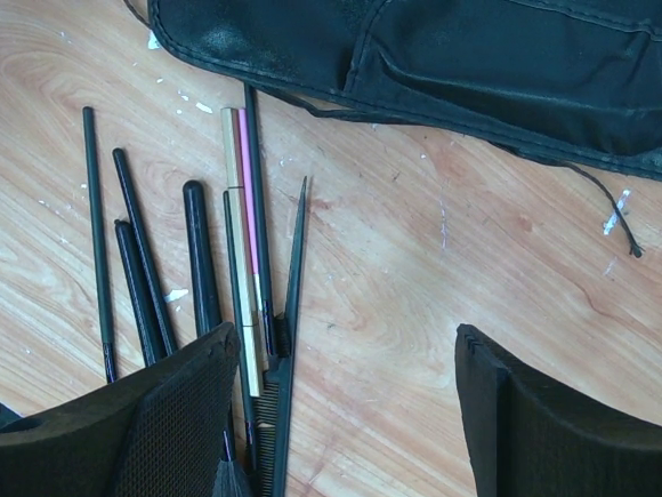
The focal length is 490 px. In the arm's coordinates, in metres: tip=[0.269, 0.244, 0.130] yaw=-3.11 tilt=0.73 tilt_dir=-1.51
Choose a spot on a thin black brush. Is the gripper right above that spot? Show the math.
Thin black brush: at (104, 302)
Spot straight below the gripper: (363, 277)
Offset right in the picture: about -0.143 m
Offset up in the picture: about -0.013 m
Picture right, in the arm's axes = (cos(yaw), sin(yaw)) = (cos(-3.11), sin(-3.11)) = (-1.000, -0.032)
Picture up, in the arm's axes = (-sin(yaw), cos(yaw)) = (0.032, -1.000)
Move = offset right * picture right + offset up * picture up = -0.143 * (-1.000, -0.032) + (-0.013) * (0.032, -1.000) = (0.143, 0.018) m
New position = tip + move = (0.269, 0.244) + (0.143, 0.018) = (0.412, 0.262) m
Distance to move = sqrt(0.143^2 + 0.018^2) = 0.144 m
Lined up (within 0.02 m)? 0.144 >= 0.02, so no
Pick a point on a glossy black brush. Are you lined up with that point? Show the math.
Glossy black brush: at (148, 334)
Spot straight below the gripper: (363, 277)
Offset right in the picture: about -0.117 m
Offset up in the picture: about -0.030 m
Picture right, in the arm's axes = (cos(yaw), sin(yaw)) = (cos(-3.11), sin(-3.11)) = (-1.000, -0.032)
Picture up, in the arm's axes = (-sin(yaw), cos(yaw)) = (0.032, -1.000)
Move = offset right * picture right + offset up * picture up = -0.117 * (-1.000, -0.032) + (-0.030) * (0.032, -1.000) = (0.116, 0.034) m
New position = tip + move = (0.269, 0.244) + (0.116, 0.034) = (0.385, 0.278) m
Distance to move = sqrt(0.116^2 + 0.034^2) = 0.121 m
Lined up (within 0.02 m)? 0.121 >= 0.02, so no
